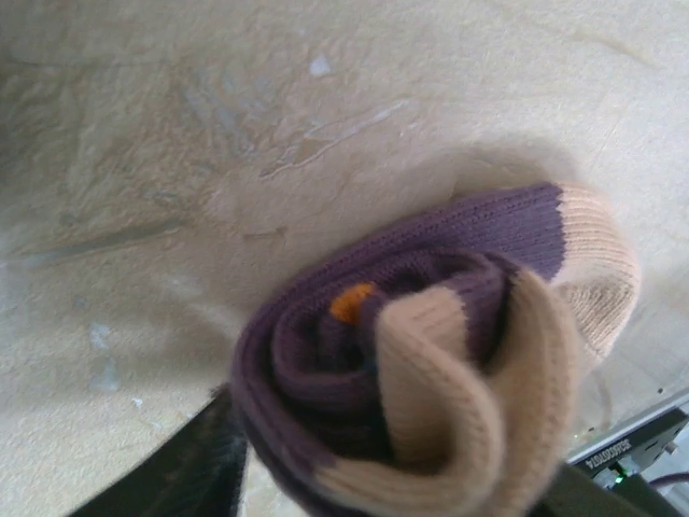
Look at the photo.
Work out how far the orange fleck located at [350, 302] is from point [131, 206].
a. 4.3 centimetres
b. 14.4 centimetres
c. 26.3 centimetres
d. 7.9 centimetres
a

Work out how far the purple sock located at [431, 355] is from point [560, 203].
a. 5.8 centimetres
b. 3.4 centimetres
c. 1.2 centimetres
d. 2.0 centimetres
a

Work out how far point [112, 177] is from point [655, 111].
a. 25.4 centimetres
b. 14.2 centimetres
b

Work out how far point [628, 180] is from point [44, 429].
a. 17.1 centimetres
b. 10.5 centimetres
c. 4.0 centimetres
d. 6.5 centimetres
a

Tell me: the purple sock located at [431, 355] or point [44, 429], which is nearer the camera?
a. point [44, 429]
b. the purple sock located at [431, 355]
b

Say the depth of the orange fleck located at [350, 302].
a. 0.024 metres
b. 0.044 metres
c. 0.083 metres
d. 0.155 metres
c

